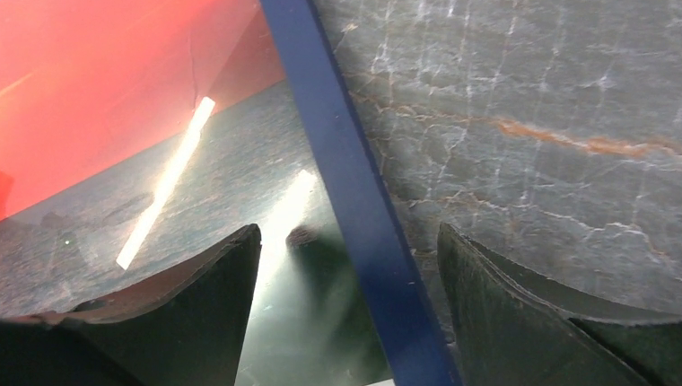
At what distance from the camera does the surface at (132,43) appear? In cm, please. Approximately 21.6 cm.
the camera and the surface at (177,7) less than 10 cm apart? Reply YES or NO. NO.
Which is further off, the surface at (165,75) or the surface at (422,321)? The surface at (165,75).
